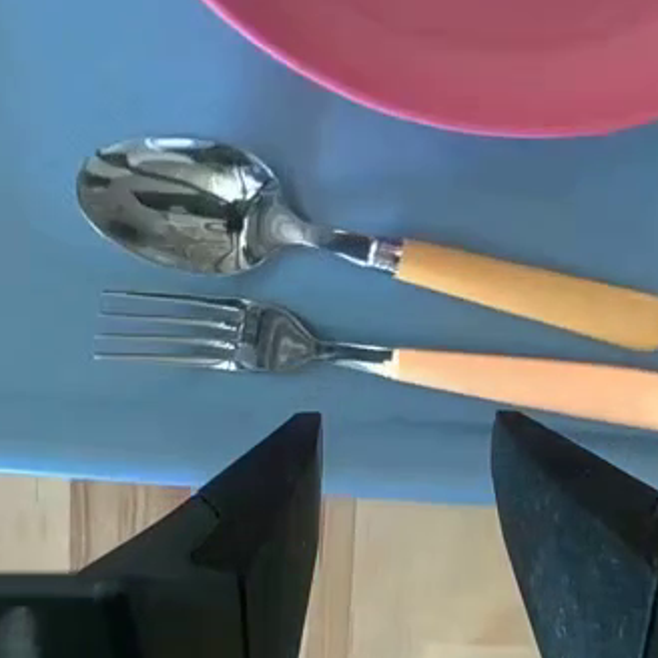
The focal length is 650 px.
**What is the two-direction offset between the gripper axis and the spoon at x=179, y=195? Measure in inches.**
left by 3 inches, then up by 1 inch

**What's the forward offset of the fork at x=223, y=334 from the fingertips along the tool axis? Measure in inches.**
4 inches

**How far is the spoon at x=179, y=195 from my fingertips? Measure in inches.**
5 inches

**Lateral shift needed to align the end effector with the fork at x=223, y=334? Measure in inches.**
left by 2 inches

